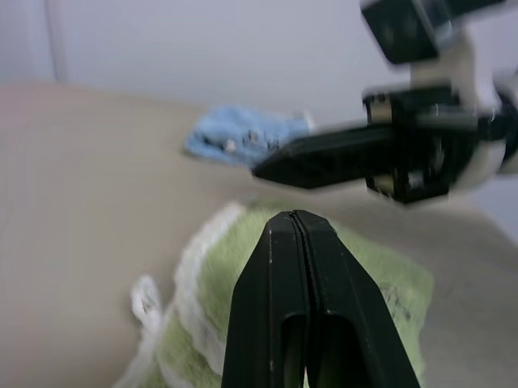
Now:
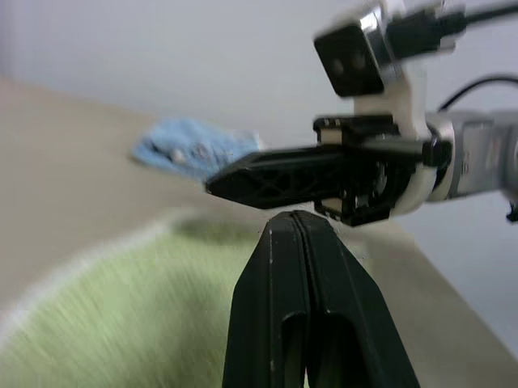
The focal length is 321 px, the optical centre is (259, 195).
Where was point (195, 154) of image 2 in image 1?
[246, 142]
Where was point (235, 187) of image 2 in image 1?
moved
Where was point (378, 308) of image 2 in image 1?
on the gripper
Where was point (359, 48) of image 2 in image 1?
moved
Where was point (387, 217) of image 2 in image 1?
moved
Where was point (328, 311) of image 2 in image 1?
on the gripper
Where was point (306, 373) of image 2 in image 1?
on the gripper
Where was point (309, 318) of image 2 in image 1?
on the gripper
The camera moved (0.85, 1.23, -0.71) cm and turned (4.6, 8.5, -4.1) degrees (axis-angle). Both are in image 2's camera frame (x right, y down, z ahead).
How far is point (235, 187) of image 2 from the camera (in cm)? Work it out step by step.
Match in image 1: it moved, so can't triangulate
Depth by eye ≈ 14.9 cm
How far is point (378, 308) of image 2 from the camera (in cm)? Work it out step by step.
Match in image 1: it moves with the camera, so can't triangulate
Depth by eye ≈ 6.1 cm
